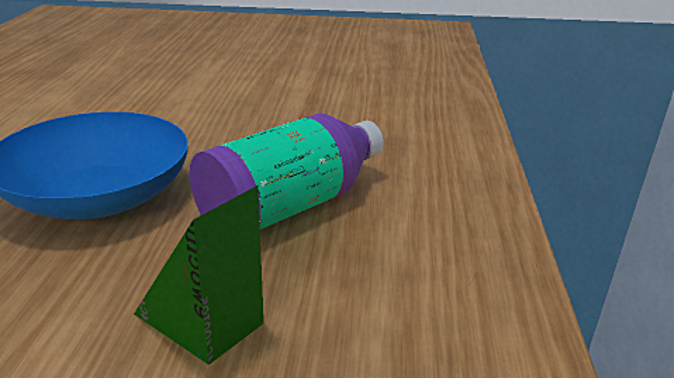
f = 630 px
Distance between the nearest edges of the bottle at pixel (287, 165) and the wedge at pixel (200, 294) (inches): 1.6 inches
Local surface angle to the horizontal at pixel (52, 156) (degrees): 40 degrees
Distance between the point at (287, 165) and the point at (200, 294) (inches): 5.5 inches
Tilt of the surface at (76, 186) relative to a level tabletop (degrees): 0 degrees
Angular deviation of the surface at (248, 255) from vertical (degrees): 0 degrees
